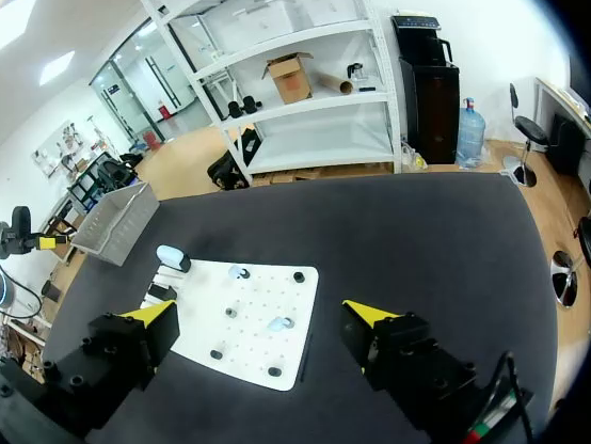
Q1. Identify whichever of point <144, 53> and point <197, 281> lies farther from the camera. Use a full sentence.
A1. Between point <144, 53> and point <197, 281>, the more distant from the lens is point <144, 53>.

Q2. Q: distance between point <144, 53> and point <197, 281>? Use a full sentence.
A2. The distance of point <144, 53> from point <197, 281> is about 4.25 m.

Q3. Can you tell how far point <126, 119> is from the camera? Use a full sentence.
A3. From where the picture was taken, point <126, 119> is about 2.98 m away.

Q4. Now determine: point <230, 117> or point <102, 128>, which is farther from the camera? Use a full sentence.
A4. Comparing point <230, 117> with point <102, 128>, the object at greater depth is point <102, 128>.

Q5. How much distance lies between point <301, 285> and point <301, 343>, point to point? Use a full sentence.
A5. The distance of point <301, 285> from point <301, 343> is about 0.08 m.

